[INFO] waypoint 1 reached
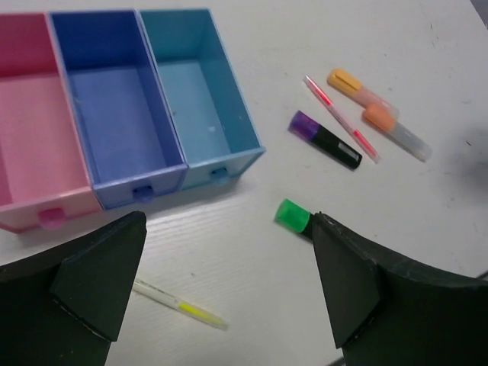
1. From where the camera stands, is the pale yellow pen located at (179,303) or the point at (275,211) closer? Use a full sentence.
Looking at the pale yellow pen located at (179,303) and the point at (275,211), the camera sits closer to the pale yellow pen located at (179,303).
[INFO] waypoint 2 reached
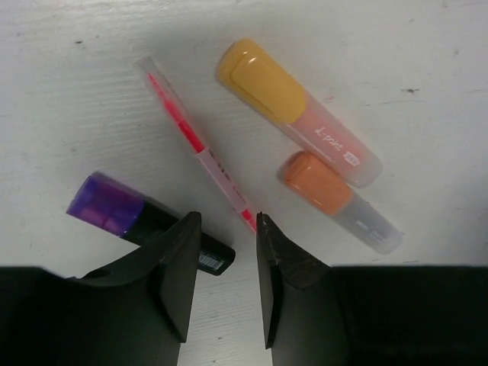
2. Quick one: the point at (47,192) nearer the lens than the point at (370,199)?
Yes
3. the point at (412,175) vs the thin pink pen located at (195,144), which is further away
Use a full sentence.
As for the point at (412,175) and the thin pink pen located at (195,144), the farther away is the point at (412,175).
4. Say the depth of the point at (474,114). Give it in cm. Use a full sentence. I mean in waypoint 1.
The distance between the lens and the point at (474,114) is 50.5 cm.
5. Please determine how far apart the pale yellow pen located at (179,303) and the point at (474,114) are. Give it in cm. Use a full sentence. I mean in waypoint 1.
The Euclidean distance from the pale yellow pen located at (179,303) to the point at (474,114) measures 56.1 cm.
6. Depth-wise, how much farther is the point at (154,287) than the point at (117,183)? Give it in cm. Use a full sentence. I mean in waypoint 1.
The point at (154,287) is farther from the camera than the point at (117,183) by 5.3 cm.
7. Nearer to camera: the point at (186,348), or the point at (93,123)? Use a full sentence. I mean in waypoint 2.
Checking the point at (186,348) against the point at (93,123), the one with less depth is the point at (93,123).
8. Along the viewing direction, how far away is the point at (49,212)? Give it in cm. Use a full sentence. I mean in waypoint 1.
The range from the camera to the point at (49,212) is 23.2 cm.
